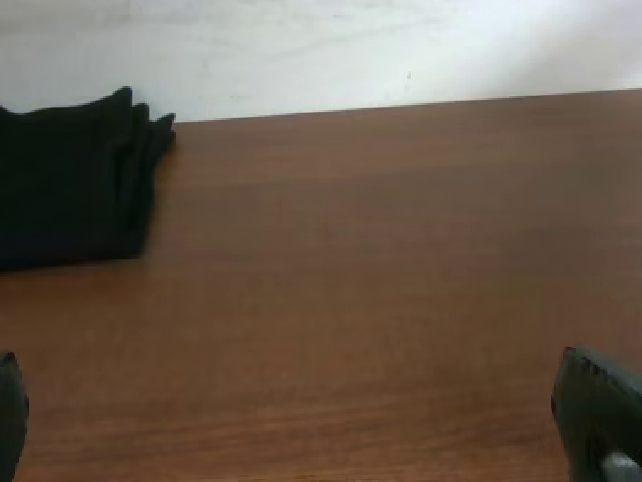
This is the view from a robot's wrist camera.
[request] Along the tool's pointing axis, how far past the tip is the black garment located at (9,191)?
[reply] Roughly 0.35 meters.
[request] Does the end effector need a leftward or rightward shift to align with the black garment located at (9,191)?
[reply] Should be left.
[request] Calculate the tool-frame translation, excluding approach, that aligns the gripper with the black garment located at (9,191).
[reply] It's 0.25 meters left and 0.14 meters down.
